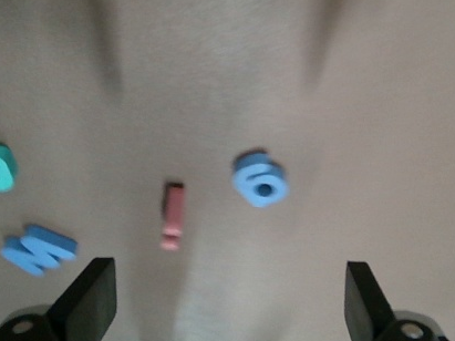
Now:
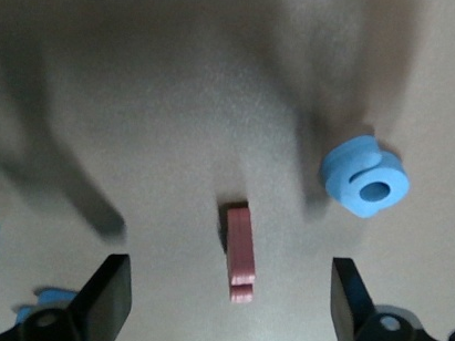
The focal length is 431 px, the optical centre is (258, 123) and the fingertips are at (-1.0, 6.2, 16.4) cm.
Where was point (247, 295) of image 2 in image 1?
[173, 243]
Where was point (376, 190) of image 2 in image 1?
[266, 190]
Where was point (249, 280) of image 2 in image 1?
[177, 234]
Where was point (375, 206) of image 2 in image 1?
[265, 200]
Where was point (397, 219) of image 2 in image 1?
[282, 214]
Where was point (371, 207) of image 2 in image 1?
[262, 200]
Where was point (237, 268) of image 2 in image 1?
[170, 224]
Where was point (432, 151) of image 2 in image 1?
[310, 169]
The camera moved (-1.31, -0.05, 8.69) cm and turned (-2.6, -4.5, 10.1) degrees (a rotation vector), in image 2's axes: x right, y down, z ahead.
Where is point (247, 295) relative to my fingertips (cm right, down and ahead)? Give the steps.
In image 1: (173, 243)
Lens distortion: small
With the camera's turn undone = (173, 243) rotated by (2.6, 4.5, -10.1) degrees = (228, 231)
Disparity in y = 231 - 295 = -64 px
Pixels from centre = 231 - 123 = 108 px
Depth = (focal length * move down - pixels from centre * move ahead) / disparity = (431 * (-0.05) - 108 * 8.69) / (-64) = (-21.55 - 938.52) / (-64) = -960.07 / (-64) = 15.0 cm
Right of the camera = (x - centre x) * depth / focal length = (247 - 258) * 15.0 / 431 = -0.4 cm
Down from the camera = (y - centre y) * depth / focal length = (295 - 123) * 15.0 / 431 = 6.0 cm
From the fingertips = (right, down, depth) - fingertips = (-0.4, 6.0, 15.0) - (-1.0, 6.2, 16.4) = (0.6, -0.2, -1.4) cm
Between the fingers? yes
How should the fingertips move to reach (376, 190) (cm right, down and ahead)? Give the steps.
In image 1: (266, 190)
Lens distortion: small
With the camera's turn undone = (266, 190) rotated by (2.6, 4.5, -10.1) degrees = (310, 165)
Disparity in x = 310 - 376 = -66 px
Pixels from centre = 310 - 258 = 52 px
Depth = (focal length * move right - pixels from centre * move ahead) / disparity = (431 * (-1.31) - 52 * 8.69) / (-66) = (-564.61 - 451.88) / (-66) = -1016.49 / (-66) = 15.4 cm
Right of the camera = (x - centre x) * depth / focal length = (376 - 258) * 15.4 / 431 = 4.2 cm
Down from the camera = (y - centre y) * depth / focal length = (190 - 123) * 15.4 / 431 = 2.4 cm
From the fingertips = (right, down, depth) - fingertips = (4.2, 2.4, 15.4) - (-1.0, 6.2, 16.4) = (5.2, -3.8, -1.0) cm
Between the fingers? no
